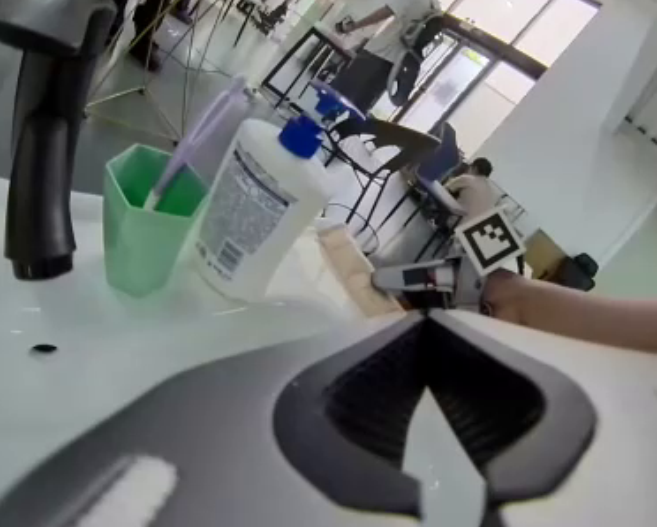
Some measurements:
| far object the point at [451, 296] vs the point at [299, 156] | point at [451, 296] |
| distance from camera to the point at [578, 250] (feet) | 8.0 |
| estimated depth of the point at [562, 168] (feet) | 7.7 |
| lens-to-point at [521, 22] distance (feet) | 7.4 |
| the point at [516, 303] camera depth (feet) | 0.9 |
